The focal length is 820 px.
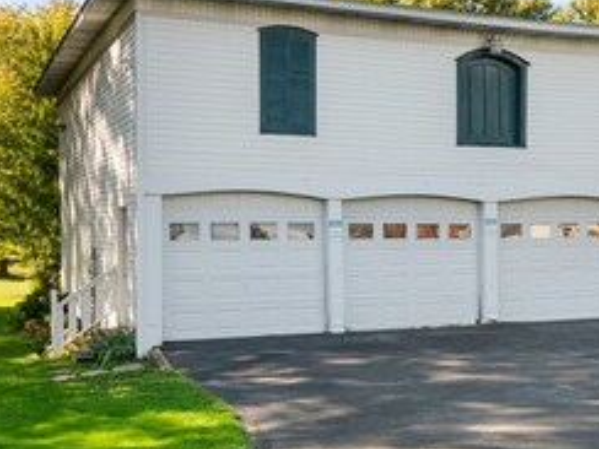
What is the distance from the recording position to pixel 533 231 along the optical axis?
15749mm

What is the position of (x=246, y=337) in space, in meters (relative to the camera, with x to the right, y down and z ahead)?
(-0.83, 1.82, 13.83)

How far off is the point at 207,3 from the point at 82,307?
7.56 m

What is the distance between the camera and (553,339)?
43.6ft

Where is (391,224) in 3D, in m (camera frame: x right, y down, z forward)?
(1.71, -0.02, 14.89)

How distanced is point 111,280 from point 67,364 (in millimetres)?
2502

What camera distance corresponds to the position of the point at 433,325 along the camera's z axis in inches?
591

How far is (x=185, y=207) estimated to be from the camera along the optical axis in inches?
535

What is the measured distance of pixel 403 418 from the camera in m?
8.09

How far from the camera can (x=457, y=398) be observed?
29.3 feet

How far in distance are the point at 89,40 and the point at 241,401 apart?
33.2 ft

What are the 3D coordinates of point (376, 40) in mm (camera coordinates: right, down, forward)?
(1407, -3326, 14445)

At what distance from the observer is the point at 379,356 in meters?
11.8

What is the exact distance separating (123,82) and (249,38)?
2.26 meters

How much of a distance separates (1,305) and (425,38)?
18.7 meters

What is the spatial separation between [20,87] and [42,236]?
16.0ft

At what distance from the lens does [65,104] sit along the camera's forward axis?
22363 mm

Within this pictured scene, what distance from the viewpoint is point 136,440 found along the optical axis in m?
7.45
